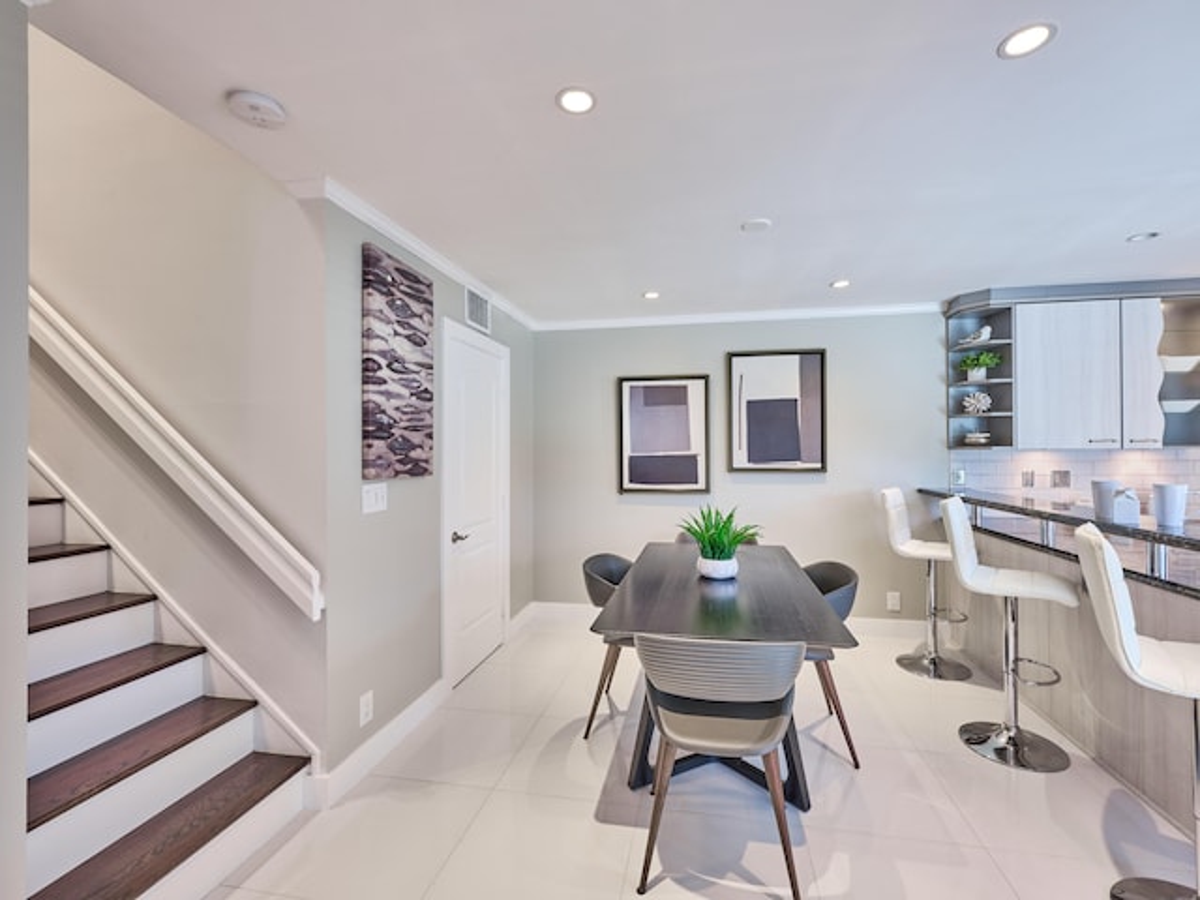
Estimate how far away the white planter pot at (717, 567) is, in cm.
251.0
